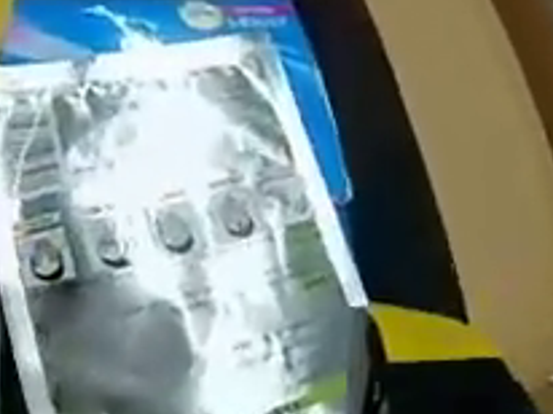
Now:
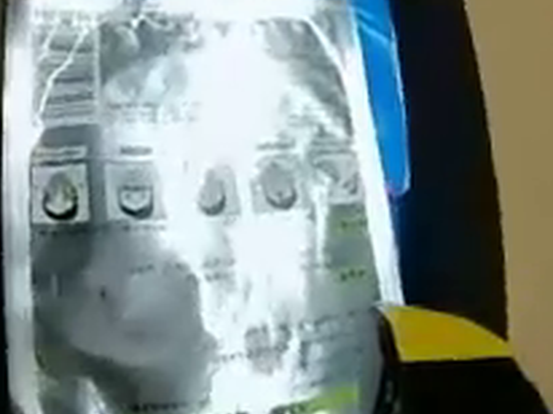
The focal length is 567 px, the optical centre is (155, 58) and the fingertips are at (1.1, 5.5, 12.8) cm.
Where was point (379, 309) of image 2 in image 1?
[365, 317]
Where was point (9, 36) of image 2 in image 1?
out of view
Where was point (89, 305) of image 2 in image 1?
[92, 350]
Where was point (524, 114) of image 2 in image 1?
[446, 110]
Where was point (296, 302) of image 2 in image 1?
[272, 314]
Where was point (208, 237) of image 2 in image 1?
[183, 272]
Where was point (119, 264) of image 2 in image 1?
[110, 310]
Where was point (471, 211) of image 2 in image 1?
[409, 200]
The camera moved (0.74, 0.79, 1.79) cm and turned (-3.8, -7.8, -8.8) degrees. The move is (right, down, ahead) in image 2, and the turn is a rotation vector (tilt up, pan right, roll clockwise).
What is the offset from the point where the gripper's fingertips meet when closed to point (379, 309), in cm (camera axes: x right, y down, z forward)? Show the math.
In image 1: (365, 317)
Lens distortion: too large to triangulate
Estimated depth ≈ 10.5 cm
Right of the camera ≈ 4.7 cm
Down from the camera ≈ 5.3 cm
Offset = (right, down, depth) - fingertips = (4.7, 5.3, 10.5) - (1.1, 5.5, 12.8) = (3.6, -0.2, -2.3) cm
Would the fingertips close on that exact spot? maybe
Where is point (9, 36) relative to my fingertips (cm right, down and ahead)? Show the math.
In image 1: out of view, so can't triangulate
Estimated depth ≈ 16.7 cm
Right of the camera = (x - centre x) · depth / focal length = (9 - 155) · 16.7 / 567 = -4.3 cm
Down from the camera = (y - centre y) · depth / focal length = (36 - 58) · 16.7 / 567 = -0.6 cm
Offset = (right, down, depth) - fingertips = (-4.3, -0.6, 16.7) - (1.1, 5.5, 12.8) = (-5.4, -6.1, 3.9) cm
Would the fingertips close on that exact spot? no
